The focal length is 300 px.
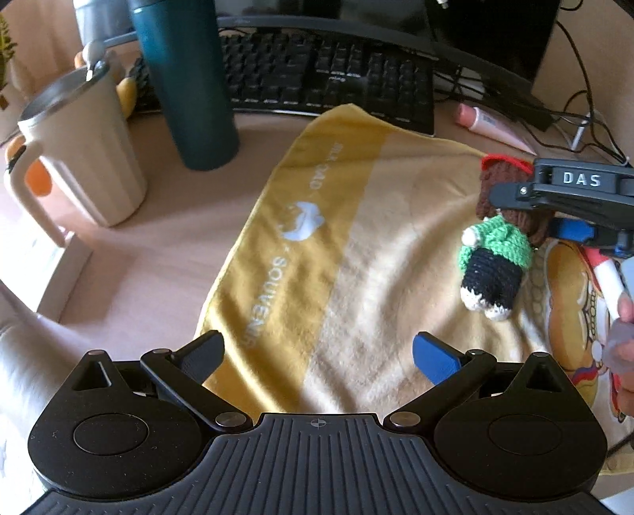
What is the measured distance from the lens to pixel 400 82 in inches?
11.27

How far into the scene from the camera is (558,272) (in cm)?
22.4

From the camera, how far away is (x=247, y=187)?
0.838 ft

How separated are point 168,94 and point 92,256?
0.523 feet

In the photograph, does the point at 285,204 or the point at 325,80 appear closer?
the point at 285,204

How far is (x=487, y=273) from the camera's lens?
18.8cm

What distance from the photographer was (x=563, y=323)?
0.199 m

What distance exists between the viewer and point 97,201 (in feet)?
0.644

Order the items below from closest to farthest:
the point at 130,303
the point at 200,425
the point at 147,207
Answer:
the point at 200,425 → the point at 130,303 → the point at 147,207

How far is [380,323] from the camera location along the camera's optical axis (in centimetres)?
20.0

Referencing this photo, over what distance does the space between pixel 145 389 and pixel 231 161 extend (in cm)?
23.8

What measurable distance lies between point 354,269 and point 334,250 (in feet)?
0.072

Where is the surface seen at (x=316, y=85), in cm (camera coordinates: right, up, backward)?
(0.0, 19.5, -28.7)

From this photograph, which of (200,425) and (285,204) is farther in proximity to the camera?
(285,204)

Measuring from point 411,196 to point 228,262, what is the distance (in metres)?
0.166

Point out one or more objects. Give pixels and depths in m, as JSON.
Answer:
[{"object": "crocheted doll", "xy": [495, 254], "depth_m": 0.188}, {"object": "black keyboard", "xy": [325, 75], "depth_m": 0.289}, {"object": "cream mug", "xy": [87, 147], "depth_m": 0.157}, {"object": "yellow towel", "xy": [317, 238], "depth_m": 0.231}, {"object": "pink tube", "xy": [487, 125], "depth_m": 0.295}, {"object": "teal flask", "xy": [186, 79], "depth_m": 0.181}]

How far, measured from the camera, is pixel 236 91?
288 mm

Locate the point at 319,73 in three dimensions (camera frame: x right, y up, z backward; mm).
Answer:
(3, 214, -290)
